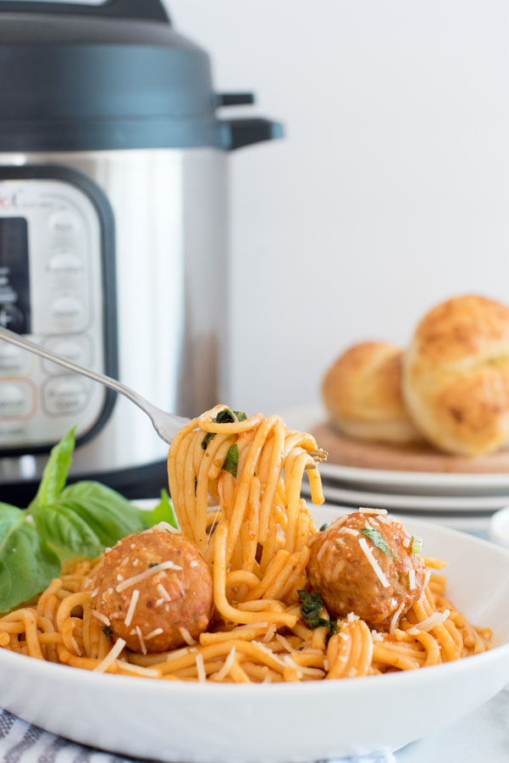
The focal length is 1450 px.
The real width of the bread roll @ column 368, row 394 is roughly 59 millimetres.
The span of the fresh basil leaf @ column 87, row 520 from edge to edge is 46 millimetres.
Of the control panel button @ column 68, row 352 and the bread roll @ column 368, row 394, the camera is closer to the control panel button.
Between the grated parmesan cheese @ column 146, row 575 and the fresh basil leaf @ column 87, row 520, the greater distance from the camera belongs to the fresh basil leaf.
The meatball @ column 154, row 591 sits 527 millimetres from the camera.
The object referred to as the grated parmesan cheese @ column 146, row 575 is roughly 23 millimetres long.
